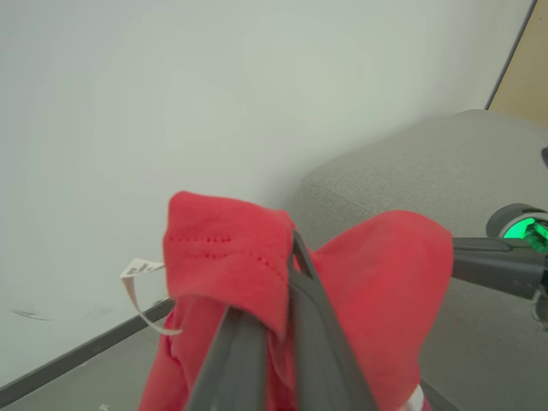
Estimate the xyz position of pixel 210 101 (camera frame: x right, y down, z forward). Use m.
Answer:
(-0.101, -0.165, 0.439)

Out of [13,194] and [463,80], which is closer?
[13,194]

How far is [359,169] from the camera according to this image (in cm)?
51.3

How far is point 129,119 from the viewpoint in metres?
0.38

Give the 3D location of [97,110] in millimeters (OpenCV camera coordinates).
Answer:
(-220, -119, 346)

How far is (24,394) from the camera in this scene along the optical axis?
0.48 m

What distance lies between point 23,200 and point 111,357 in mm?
369

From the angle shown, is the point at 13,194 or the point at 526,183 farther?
the point at 526,183

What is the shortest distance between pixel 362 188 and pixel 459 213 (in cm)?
15.0

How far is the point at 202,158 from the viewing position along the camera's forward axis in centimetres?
48.7

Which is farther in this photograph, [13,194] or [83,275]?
[83,275]

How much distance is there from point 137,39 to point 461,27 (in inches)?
38.49

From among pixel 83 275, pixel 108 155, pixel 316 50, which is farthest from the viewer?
pixel 316 50

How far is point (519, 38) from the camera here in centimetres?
114.0

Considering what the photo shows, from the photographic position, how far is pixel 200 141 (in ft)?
1.53

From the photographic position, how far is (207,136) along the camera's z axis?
1.536 feet

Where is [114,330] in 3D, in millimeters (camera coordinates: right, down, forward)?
(-315, 247, 555)

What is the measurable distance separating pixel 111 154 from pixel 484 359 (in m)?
0.57

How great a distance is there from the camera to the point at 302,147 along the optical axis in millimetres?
646

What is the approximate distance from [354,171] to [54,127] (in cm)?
45.0

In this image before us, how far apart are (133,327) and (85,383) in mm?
118

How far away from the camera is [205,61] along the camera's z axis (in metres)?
0.40

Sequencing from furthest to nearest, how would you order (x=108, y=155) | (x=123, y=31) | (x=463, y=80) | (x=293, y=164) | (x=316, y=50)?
(x=463, y=80) → (x=293, y=164) → (x=316, y=50) → (x=108, y=155) → (x=123, y=31)
